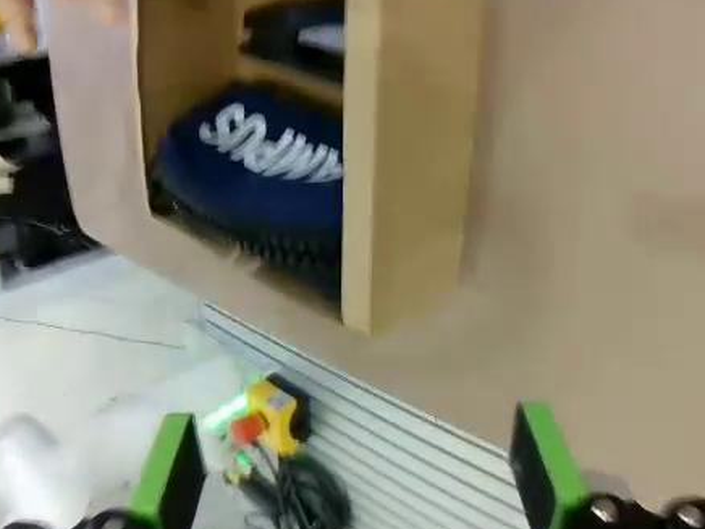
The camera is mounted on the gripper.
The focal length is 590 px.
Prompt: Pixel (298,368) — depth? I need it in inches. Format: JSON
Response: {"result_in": 30.6}

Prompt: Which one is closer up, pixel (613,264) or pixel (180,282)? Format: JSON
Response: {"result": "pixel (613,264)"}

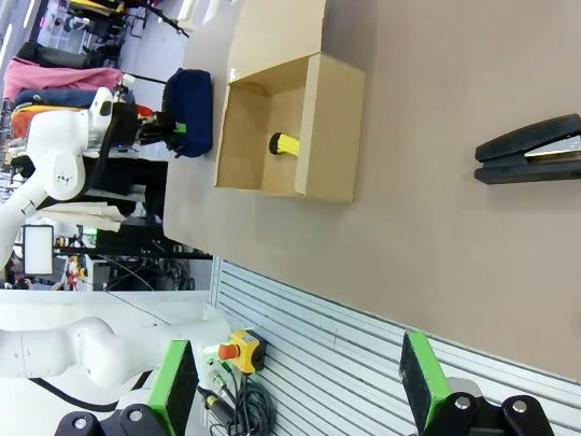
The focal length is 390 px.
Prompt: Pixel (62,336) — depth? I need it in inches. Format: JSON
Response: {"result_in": 30.5}

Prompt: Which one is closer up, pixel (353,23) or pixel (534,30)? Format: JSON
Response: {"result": "pixel (534,30)"}

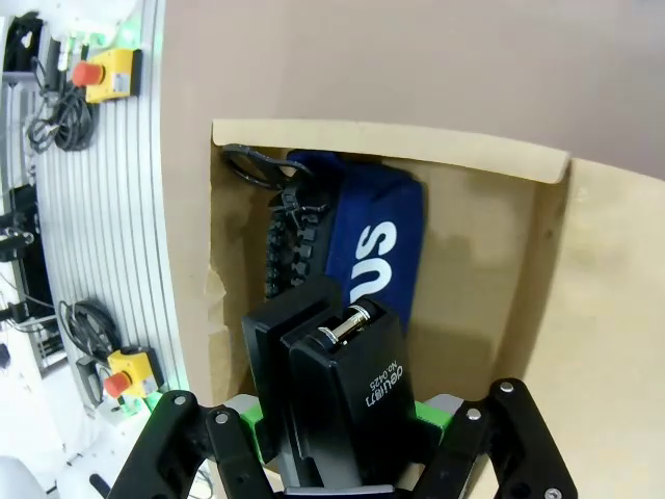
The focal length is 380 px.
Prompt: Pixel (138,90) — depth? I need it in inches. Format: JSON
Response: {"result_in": 19.3}

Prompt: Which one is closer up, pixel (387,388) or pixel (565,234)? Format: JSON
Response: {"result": "pixel (387,388)"}

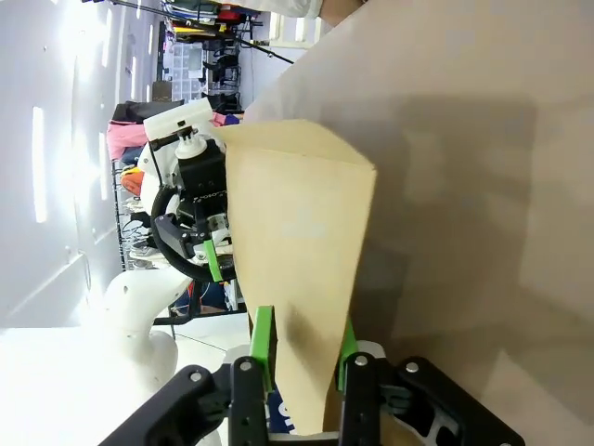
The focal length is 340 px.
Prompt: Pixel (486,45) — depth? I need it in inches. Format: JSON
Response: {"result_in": 4.8}

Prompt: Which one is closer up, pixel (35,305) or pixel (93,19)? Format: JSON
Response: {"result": "pixel (35,305)"}

